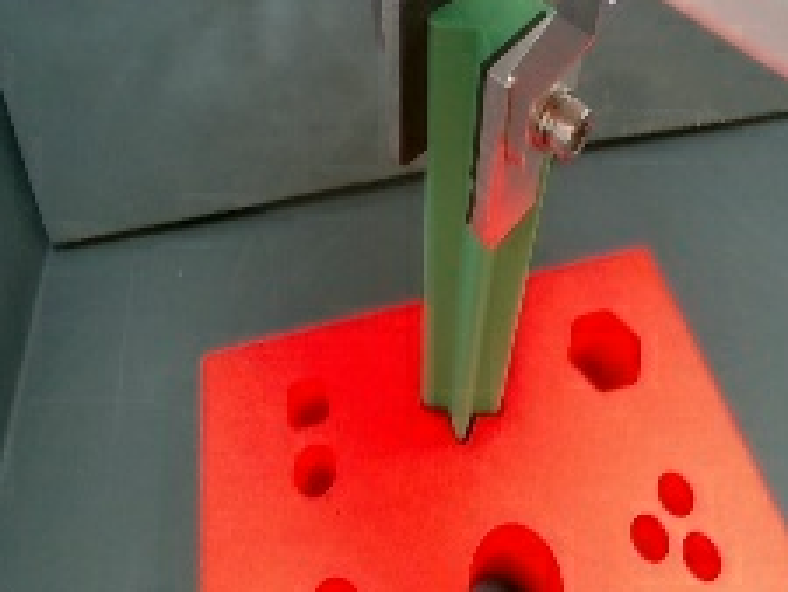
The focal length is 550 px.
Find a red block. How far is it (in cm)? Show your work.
Position in the image: (618, 488)
Edges: (201, 488), (765, 488)
Size in pixels = 765 − 201 = 564 px
Physical size ≈ 23.6 cm
Depth = focal length × physical size ÷ size in pixels = 550 × 23.6 ÷ 564 = 23.0 cm
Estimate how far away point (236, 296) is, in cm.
33.6
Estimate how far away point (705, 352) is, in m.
0.323
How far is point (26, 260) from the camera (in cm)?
33.1
